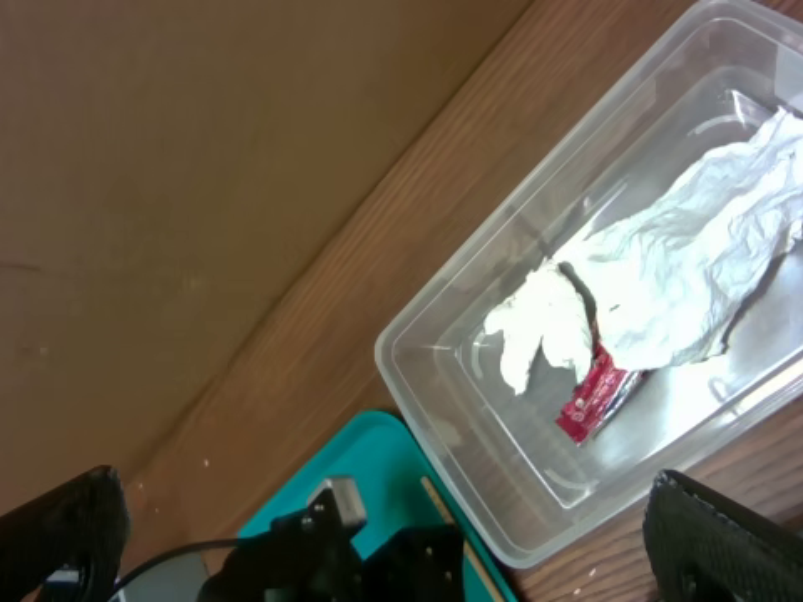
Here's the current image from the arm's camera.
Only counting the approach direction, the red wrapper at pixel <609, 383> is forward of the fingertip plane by 245 mm.
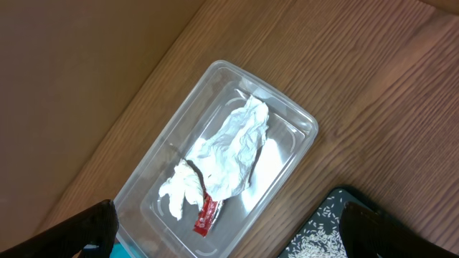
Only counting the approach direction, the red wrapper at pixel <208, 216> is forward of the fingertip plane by 219 mm.
